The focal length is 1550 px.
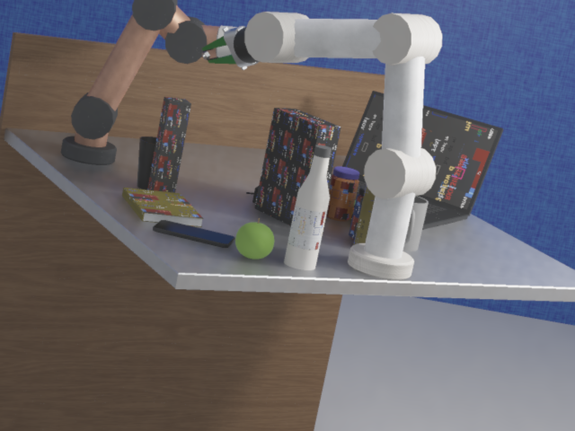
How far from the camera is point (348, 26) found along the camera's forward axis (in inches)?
114.81

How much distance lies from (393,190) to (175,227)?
0.43 meters

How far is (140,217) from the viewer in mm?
3024

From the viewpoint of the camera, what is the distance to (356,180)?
3.31 m

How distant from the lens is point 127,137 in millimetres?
3718

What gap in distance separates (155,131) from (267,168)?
578 mm

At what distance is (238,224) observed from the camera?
123.37 inches

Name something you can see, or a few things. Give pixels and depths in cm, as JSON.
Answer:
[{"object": "box", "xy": [291, 159], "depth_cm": 319.3}, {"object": "jar", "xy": [342, 193], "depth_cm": 330.1}]

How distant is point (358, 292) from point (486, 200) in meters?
3.02

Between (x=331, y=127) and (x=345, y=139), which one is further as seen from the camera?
(x=345, y=139)

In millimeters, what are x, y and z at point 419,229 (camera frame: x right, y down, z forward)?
(270, 29, 3187)

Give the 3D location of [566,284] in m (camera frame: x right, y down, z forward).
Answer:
(0.571, 0.141, 3.177)

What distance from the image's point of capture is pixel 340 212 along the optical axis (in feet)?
10.86

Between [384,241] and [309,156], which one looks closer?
[384,241]

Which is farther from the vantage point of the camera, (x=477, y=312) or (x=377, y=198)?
(x=477, y=312)

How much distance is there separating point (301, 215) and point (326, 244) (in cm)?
24.6

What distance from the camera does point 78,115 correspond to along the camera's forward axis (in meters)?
3.36

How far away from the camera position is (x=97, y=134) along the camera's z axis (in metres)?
3.37
